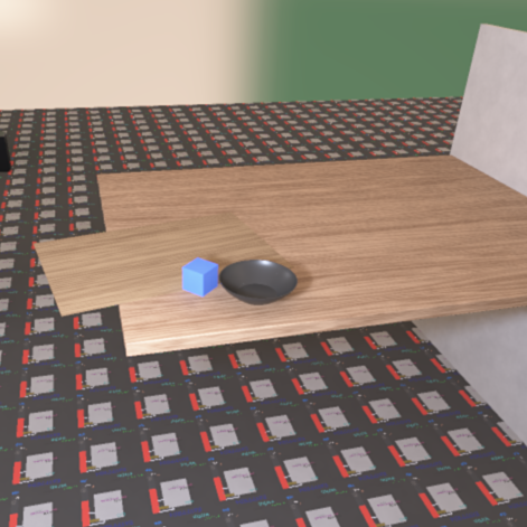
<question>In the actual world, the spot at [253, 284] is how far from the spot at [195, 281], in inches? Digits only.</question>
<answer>5.0</answer>
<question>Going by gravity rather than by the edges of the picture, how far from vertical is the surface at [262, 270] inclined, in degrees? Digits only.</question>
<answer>44</answer>
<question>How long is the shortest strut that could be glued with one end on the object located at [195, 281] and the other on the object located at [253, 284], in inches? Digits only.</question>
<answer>0.3</answer>
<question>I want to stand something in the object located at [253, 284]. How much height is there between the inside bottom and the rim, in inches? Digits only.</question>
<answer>1.5</answer>
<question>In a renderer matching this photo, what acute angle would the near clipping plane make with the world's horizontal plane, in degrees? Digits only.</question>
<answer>62</answer>
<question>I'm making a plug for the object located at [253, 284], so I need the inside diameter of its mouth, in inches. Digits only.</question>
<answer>6.0</answer>
